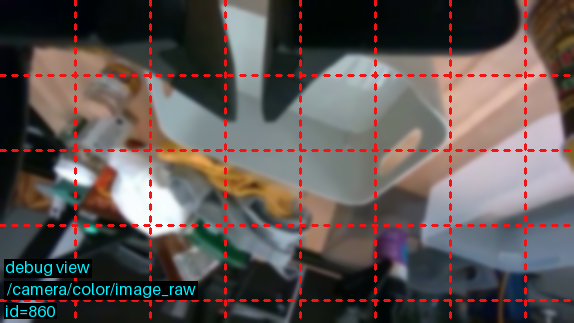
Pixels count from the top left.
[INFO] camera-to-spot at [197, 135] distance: 0.273 m
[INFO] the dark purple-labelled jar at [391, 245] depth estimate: 0.416 m
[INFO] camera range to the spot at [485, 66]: 0.215 m
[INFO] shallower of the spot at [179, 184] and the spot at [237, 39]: the spot at [237, 39]
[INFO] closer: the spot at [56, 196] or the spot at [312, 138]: the spot at [312, 138]
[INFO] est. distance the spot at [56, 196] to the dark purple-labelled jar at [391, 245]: 0.689 m
